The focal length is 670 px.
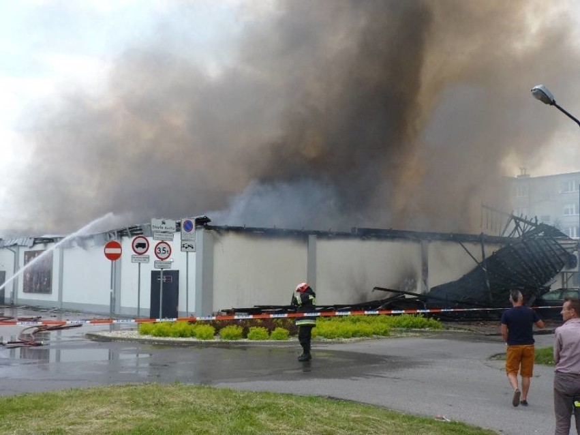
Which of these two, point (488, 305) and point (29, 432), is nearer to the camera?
point (29, 432)

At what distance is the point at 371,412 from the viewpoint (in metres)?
7.35

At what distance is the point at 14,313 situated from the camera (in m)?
27.4

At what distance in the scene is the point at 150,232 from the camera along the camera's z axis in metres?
23.3

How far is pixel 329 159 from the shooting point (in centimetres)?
2976

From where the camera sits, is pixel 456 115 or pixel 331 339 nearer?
pixel 331 339

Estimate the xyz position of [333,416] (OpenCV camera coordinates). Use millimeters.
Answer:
(449, 2047, 6902)

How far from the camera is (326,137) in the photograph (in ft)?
96.6

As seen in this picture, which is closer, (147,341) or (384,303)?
(147,341)

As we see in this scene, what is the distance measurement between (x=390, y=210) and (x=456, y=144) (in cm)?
419

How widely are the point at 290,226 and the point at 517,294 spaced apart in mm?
19480

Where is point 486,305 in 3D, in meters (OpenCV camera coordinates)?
(6.94, 3.12, 23.67)

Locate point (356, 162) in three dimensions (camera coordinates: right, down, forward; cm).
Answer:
(295, -245, 2986)

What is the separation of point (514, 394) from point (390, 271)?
744 inches

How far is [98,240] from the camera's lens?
26.5 meters

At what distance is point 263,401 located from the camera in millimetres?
7531

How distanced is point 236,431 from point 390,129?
80.5 feet

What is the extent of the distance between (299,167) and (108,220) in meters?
9.22

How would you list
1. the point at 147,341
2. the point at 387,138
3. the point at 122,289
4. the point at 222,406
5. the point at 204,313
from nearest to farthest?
1. the point at 222,406
2. the point at 147,341
3. the point at 204,313
4. the point at 122,289
5. the point at 387,138

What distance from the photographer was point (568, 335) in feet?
19.0

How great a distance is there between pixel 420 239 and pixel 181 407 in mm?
22294

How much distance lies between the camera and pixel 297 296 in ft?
42.1

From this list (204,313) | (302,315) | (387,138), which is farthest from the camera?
(387,138)
